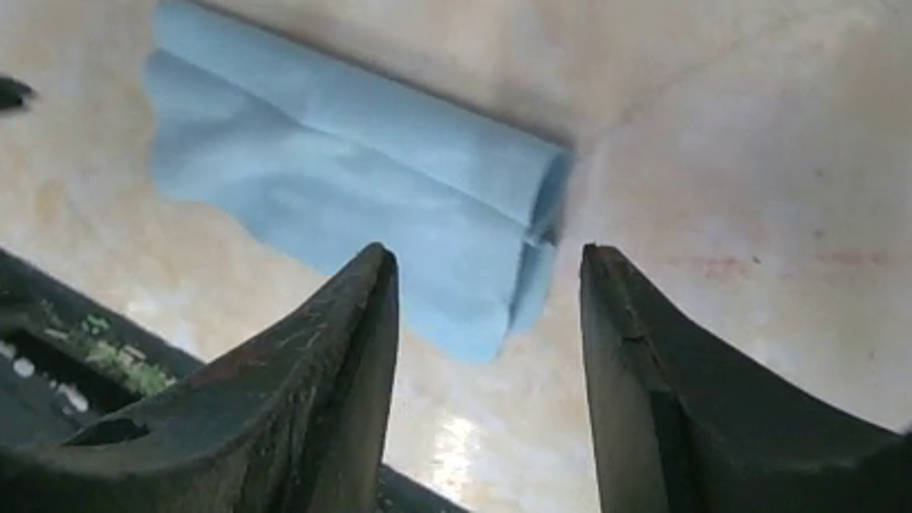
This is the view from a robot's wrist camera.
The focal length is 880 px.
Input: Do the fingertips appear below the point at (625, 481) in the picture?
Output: no
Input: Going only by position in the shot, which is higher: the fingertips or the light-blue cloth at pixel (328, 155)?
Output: the light-blue cloth at pixel (328, 155)
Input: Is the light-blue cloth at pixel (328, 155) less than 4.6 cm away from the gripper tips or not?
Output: no
